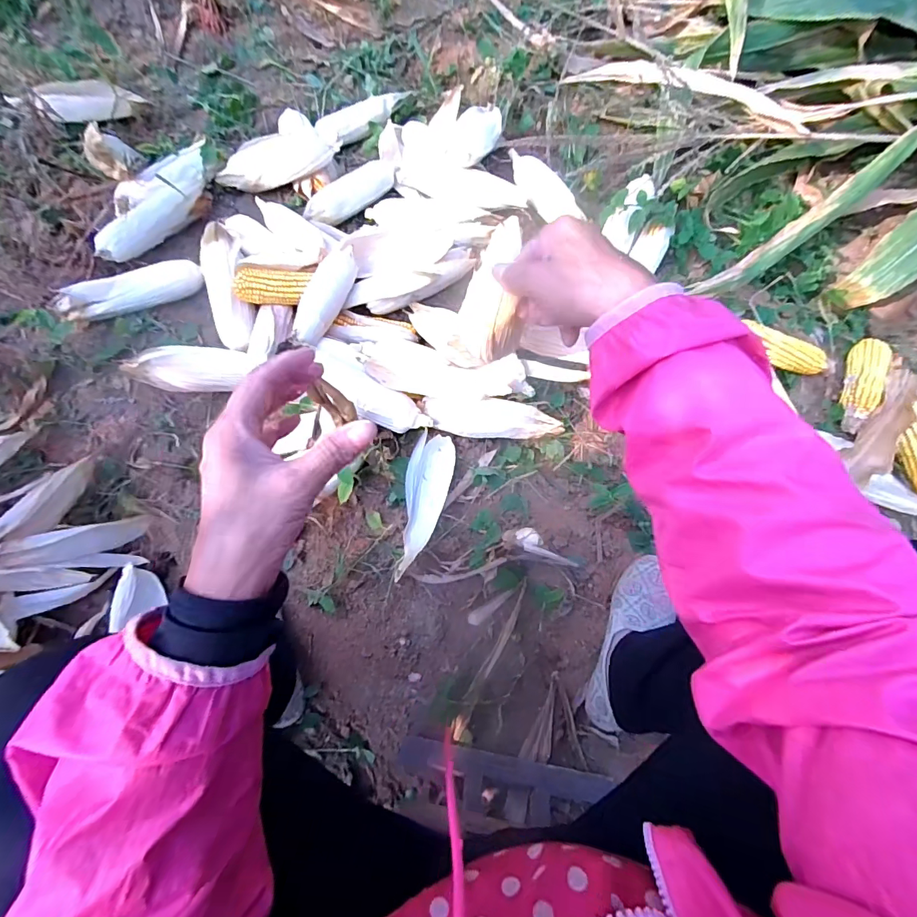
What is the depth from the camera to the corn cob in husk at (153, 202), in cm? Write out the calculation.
Edge pixels: (94, 247), (206, 170)
Physical size across the line of sight ≈ 24.3 cm
Size in the image = √((206 - 94)² + (247 - 170)²) = 136 px
Focal length ≈ 450 px
Depth = focal length · physical size / size in the image = 450 · 24.3 / 136 = 80.4 cm
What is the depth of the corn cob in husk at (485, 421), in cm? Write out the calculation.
Edge pixels: (429, 418), (561, 422)
Physical size across the line of sight ≈ 20.7 cm
Size in the image = √((561 - 429)² + (422 - 418)²) = 132 px
Depth = focal length · physical size / size in the image = 450 · 20.7 / 132 = 70.6 cm
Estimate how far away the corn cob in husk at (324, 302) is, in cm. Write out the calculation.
Edge pixels: (349, 244), (299, 344)
Physical size across the line of sight ≈ 17.7 cm
Size in the image = √((349 - 299)² + (344 - 244)²) = 112 px
Depth = focal length · physical size / size in the image = 450 · 17.7 / 112 = 71.1 cm
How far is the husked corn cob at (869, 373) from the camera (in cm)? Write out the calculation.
Edge pixels: (874, 338), (853, 416)
Physical size across the line of sight ≈ 13.2 cm
Size in the image = √((874 - 853)² + (416 - 338)²) = 81 px
Depth = focal length · physical size / size in the image = 450 · 13.2 / 81 = 73.3 cm
